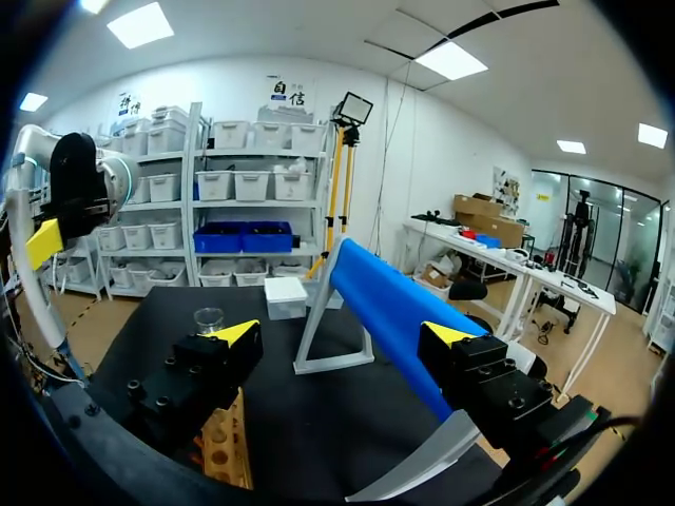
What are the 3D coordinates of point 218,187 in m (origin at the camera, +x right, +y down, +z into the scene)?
(-0.952, -0.459, 1.487)

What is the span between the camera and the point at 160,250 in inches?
58.35

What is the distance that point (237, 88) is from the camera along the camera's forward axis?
5.641ft

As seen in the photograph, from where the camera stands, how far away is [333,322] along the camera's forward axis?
0.559 metres

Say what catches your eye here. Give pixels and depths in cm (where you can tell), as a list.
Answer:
- white box [286,298]: 53.8 cm
- glass beaker [210,316]

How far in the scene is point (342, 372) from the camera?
38.9 cm

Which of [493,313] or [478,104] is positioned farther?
[478,104]

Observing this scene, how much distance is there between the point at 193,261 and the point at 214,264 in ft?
0.940

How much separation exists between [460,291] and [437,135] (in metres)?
2.405

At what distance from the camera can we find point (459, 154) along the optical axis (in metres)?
2.892

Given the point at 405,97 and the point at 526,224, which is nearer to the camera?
the point at 405,97

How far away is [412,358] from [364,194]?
8.109ft

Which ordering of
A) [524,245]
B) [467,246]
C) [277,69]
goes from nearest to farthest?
[467,246]
[277,69]
[524,245]

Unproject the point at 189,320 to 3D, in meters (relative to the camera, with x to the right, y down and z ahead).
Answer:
(-0.403, 0.196, 0.461)

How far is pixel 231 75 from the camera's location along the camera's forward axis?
64.54 inches

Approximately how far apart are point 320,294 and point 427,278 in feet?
6.891

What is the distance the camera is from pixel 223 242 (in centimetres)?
159.7

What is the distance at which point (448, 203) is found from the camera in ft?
9.937
